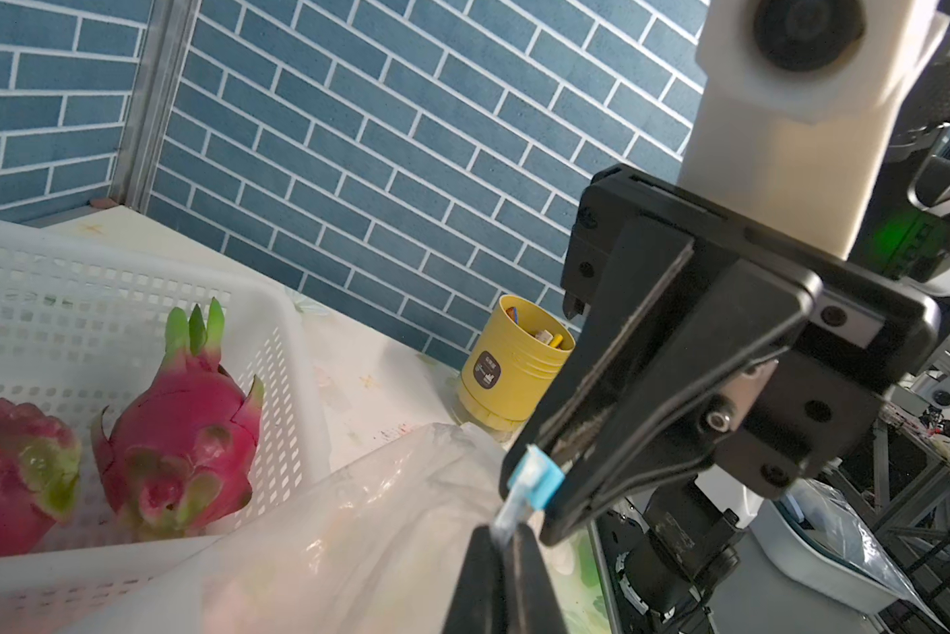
- Stitching this image onto the right end of a panorama, would the dragon fruit at 175,456 sit nearer the stitch line than the far edge?
Options: yes | no
- yes
- Suppose a robot must pull the dragon fruit at 175,456, not push it, so it ends up further off-centre in the image. Which side of the dragon fruit at 175,456 should the gripper hold, right or left?
Options: left | right
- left
- Where should a robot be, right or left of the white basket at 13,313, to push it away from the side edge of the picture it's nearest?
Options: left | right
- left
